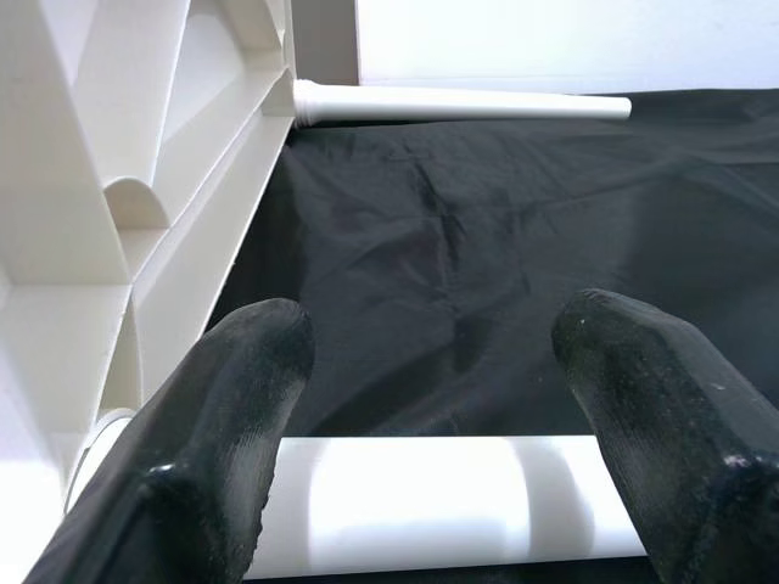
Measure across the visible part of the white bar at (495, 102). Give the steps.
Physical size ≈ 35.7 cm
Edge pixels: (295, 102), (629, 102)
Size in pixels = 629 - 295 = 334 px
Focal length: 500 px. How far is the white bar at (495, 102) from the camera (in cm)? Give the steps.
Distance from the camera = focal length * physical size / size in pixels = 500 * 35.7 / 334 = 53.4 cm
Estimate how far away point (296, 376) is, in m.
0.092
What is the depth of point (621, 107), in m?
0.528
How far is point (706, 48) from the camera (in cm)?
59.0
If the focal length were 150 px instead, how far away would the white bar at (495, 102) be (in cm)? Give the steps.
Distance from the camera = focal length * physical size / size in pixels = 150 * 35.7 / 334 = 16.0 cm
